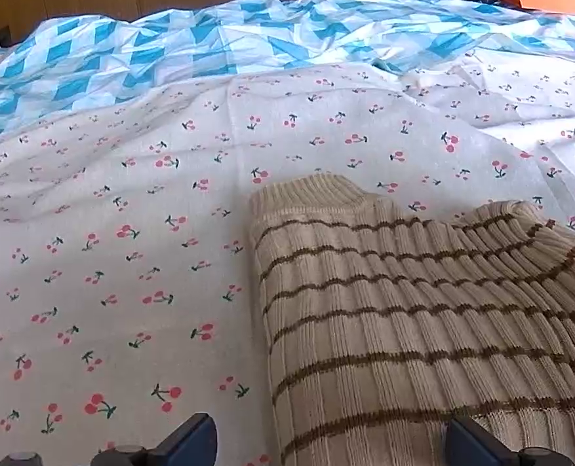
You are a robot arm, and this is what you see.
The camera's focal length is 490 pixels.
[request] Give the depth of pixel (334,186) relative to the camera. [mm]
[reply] 313 millimetres.
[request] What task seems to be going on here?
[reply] The gripper seems to be getting ready to handle or fold a piece of clothing laid out on a bed-like surface.
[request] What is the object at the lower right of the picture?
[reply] It is a beige ribbed knit garment with brown stripes.
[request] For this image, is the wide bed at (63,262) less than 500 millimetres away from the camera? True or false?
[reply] True.
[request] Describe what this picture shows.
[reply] A striped knit garment lies on white fabric printed with small red cherries, with a crumpled blue and white checked cloth behind it and dark gripper tips at the bottom edge.
